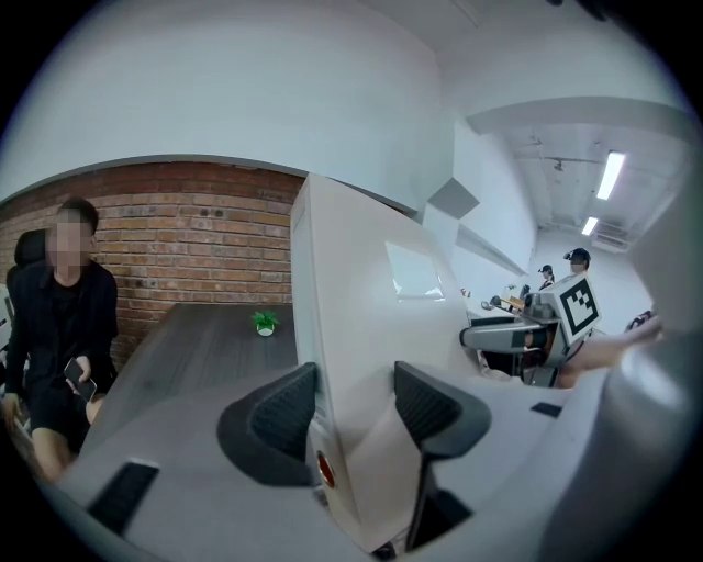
What depth does the camera see the folder at x=364, y=319 at in millimetres?

101 millimeters

how far away is the spot at x=434, y=227 from the camera in this shot
Use millimetres.

993 millimeters

The spot at x=457, y=224 farther than the spot at x=249, y=330 by in millimetres?

515 millimeters

Please determine whether the spot at x=379, y=338 is closer to the camera than the spot at x=453, y=296. Answer yes or no.

yes

Report the depth value at the spot at x=375, y=314. Use millimetres.

106 millimeters

Distance from camera to the spot at x=430, y=358: does it exceed 150 millimeters? Answer yes or no.

no

Let me check the distance from the spot at x=379, y=338 to the folder at x=364, y=319. Use millimetres.

16 millimeters

